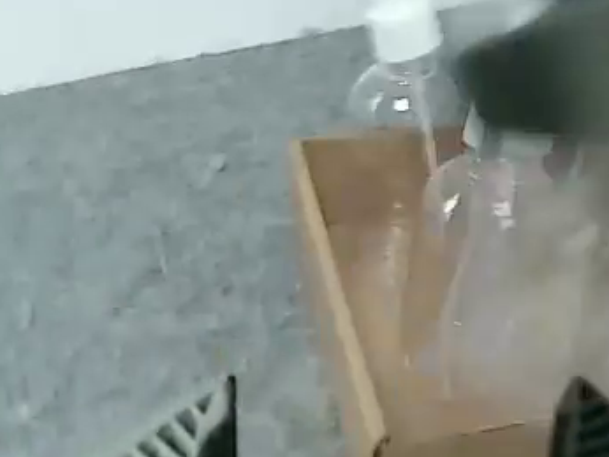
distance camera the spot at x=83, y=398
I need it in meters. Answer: The camera is 0.35 meters from the spot at x=83, y=398.
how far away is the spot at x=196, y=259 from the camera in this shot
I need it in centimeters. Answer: 41 centimeters.
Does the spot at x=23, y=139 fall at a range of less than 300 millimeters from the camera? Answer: no
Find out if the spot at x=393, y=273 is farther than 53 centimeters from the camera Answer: no
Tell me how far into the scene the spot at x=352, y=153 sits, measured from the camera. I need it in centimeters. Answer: 38 centimeters or so.
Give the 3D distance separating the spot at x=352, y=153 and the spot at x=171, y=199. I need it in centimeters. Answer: About 12 centimeters, straight-line.
